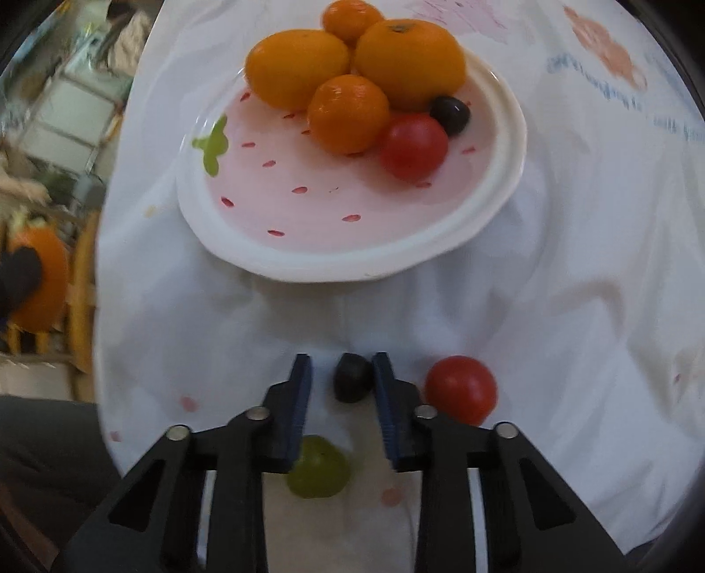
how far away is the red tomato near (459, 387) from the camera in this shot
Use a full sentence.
From the viewpoint of this photo, the red tomato near (459, 387) is 9.4 centimeters away.
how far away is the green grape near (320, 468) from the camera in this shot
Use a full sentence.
From the viewpoint of this photo, the green grape near (320, 468) is 10.3 centimeters away.
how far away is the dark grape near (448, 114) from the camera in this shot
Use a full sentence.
From the viewpoint of this photo, the dark grape near (448, 114) is 10.5 centimeters away.
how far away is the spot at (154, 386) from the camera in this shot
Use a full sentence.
From the viewpoint of this photo, the spot at (154, 386) is 13.9 centimeters away.
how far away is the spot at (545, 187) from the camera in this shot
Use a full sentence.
From the viewpoint of this photo, the spot at (545, 187) is 10.0 centimeters away.
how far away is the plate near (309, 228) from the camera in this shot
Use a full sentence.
From the viewpoint of this photo, the plate near (309, 228) is 13.1 centimeters away.
